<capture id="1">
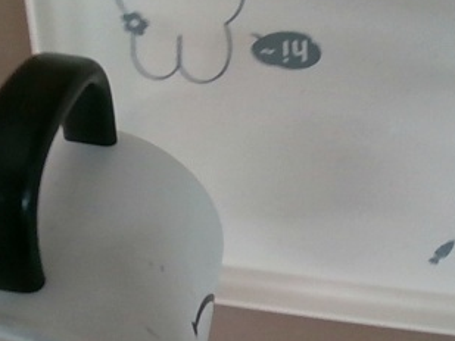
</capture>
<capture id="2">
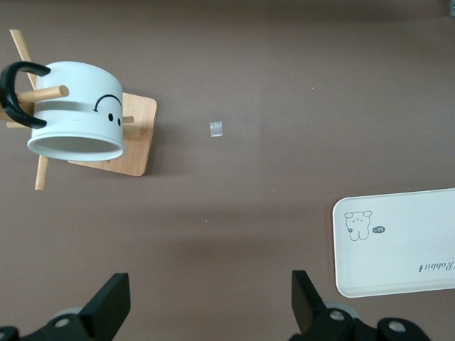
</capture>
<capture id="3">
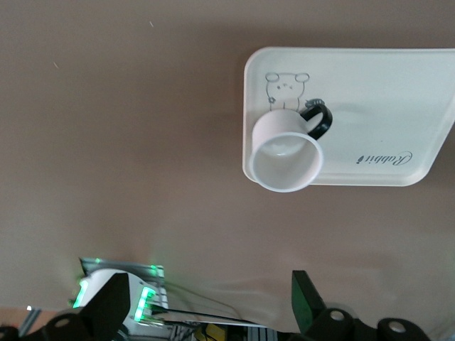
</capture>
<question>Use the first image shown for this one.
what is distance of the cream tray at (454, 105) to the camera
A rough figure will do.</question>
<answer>about 239 mm</answer>
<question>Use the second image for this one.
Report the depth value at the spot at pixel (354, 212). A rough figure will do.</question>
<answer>about 580 mm</answer>
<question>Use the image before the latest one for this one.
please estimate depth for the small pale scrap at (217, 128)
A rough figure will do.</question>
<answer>about 563 mm</answer>
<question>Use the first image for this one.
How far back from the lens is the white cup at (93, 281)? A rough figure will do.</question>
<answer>about 128 mm</answer>
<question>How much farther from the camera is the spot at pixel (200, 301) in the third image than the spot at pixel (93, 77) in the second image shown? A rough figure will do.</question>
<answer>441 mm</answer>
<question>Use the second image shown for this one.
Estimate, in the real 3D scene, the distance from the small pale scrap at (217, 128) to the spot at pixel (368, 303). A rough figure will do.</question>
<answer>about 496 mm</answer>
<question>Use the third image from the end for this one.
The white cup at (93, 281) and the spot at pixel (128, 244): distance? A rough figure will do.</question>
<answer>about 17 mm</answer>
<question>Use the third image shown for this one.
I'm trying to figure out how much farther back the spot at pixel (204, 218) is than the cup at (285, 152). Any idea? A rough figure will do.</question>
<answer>about 98 mm</answer>
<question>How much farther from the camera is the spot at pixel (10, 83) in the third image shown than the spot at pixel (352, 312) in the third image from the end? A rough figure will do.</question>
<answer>94 mm</answer>
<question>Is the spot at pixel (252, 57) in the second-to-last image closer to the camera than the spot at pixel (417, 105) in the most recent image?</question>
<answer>no</answer>
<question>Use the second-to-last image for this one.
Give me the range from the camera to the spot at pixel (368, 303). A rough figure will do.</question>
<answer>about 594 mm</answer>
